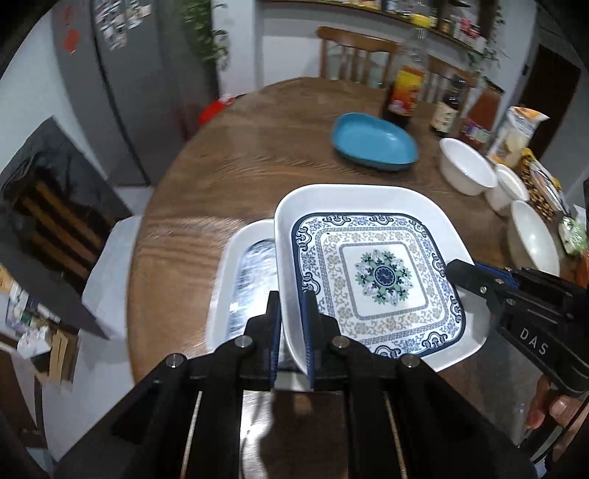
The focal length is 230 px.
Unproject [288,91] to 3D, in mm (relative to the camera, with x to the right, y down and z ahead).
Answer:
(-16, -353, 448)

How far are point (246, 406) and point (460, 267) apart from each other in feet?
0.658

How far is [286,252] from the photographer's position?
0.152 meters

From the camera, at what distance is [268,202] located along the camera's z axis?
25.5 centimetres

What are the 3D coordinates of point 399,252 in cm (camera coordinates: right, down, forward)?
(8.2, 0.9, 16.3)

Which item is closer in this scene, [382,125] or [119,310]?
[382,125]

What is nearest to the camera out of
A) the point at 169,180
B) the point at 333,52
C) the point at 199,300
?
the point at 199,300

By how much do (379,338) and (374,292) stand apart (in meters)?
0.032

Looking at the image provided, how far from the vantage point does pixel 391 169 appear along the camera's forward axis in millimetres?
282

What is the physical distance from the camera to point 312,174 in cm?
28.5

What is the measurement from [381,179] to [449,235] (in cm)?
15.4

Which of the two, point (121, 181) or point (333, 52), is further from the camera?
point (121, 181)

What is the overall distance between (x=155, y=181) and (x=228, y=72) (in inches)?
32.70

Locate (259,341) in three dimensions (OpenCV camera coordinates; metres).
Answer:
(-0.014, 0.039, 0.082)

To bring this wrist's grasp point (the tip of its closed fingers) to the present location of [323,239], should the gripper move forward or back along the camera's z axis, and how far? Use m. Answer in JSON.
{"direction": "forward", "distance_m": 0.038}

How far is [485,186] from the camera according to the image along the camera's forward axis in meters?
0.240

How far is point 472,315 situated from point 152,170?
1552 millimetres

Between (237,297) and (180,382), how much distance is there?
13.6 cm

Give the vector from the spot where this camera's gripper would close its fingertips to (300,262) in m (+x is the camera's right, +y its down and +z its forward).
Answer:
(0.004, -0.020, 0.026)

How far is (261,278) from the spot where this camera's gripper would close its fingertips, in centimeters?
7.8

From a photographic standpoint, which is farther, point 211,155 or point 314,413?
point 211,155

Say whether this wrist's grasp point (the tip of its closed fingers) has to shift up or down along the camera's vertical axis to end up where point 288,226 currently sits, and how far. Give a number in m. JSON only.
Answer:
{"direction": "up", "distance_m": 0.046}

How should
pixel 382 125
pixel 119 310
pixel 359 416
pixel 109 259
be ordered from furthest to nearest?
1. pixel 109 259
2. pixel 119 310
3. pixel 382 125
4. pixel 359 416

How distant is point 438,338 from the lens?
0.123 meters

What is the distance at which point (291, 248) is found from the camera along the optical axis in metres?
0.163

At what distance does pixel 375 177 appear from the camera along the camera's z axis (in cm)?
29.1

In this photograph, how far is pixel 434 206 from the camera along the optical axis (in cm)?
17.2
